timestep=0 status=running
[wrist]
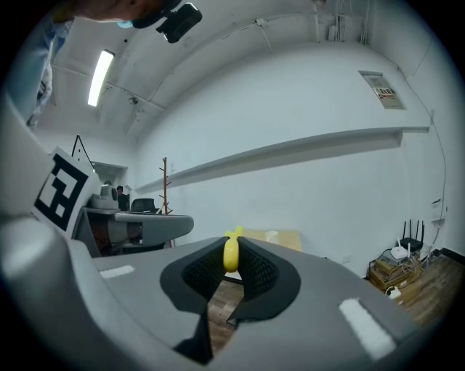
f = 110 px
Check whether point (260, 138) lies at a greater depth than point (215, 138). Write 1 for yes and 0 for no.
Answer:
0
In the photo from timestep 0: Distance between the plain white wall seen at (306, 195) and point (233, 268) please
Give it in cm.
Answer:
approximately 97.6 cm
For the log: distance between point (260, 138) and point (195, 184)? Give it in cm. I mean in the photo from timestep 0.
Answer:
approximately 99.2 cm
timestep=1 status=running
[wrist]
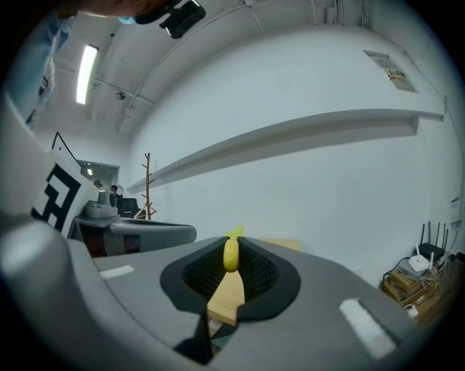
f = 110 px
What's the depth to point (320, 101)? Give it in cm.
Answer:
approximately 46.2 cm
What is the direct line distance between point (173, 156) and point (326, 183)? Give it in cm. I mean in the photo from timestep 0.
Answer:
approximately 186.0 cm
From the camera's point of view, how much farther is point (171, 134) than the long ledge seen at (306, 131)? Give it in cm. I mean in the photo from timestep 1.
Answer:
approximately 49.4 cm
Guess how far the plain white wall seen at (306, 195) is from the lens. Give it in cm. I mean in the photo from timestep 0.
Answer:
approximately 83.5 cm
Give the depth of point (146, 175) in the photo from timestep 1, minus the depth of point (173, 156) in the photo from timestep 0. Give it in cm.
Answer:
-32.9 cm
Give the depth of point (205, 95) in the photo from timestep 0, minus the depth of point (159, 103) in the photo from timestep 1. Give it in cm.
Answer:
-20.9 cm
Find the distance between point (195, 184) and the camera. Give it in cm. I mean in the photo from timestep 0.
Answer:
approximately 142.0 cm
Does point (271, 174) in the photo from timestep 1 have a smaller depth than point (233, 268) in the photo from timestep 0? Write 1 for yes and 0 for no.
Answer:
0
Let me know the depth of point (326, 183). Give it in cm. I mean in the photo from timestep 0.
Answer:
approximately 76.2 cm
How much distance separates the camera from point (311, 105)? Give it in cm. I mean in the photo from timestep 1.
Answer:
approximately 49.2 cm
